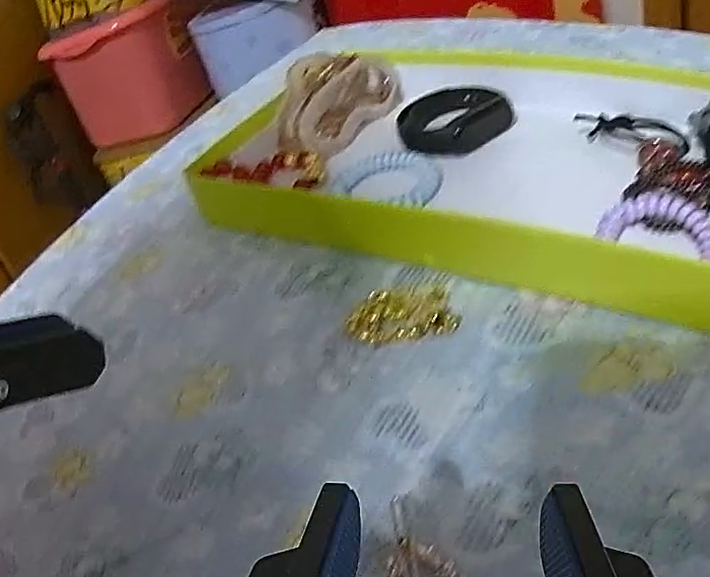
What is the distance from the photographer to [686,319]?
0.194 metres

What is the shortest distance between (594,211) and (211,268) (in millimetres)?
180

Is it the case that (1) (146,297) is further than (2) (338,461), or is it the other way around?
(1) (146,297)

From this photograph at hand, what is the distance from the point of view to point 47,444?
24.2cm

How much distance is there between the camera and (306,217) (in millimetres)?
279

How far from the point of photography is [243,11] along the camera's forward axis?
0.799 meters

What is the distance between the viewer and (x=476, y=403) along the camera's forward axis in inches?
7.85

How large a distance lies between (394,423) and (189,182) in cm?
18.3

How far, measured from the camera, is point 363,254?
0.275 meters

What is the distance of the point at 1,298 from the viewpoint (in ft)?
1.149

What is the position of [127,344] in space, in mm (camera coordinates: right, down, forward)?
(-106, 24, 275)

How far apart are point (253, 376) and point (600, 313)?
0.436ft

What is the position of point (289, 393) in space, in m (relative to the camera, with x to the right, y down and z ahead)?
(-0.024, 0.038, 0.225)

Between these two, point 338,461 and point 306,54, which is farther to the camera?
point 306,54

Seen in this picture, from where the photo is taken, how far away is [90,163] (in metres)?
0.980

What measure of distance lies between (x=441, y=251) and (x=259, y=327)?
0.081m

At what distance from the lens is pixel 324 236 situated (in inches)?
11.05

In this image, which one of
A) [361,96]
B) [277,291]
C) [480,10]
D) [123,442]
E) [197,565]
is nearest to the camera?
[197,565]

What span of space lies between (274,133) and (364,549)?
0.262 metres

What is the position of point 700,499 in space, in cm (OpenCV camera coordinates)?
(9.7, 5.9, 15.0)

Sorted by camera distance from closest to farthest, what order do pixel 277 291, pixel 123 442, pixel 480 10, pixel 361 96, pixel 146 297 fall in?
1. pixel 123 442
2. pixel 277 291
3. pixel 146 297
4. pixel 361 96
5. pixel 480 10

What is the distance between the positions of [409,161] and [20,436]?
0.763 ft

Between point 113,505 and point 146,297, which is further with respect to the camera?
point 146,297
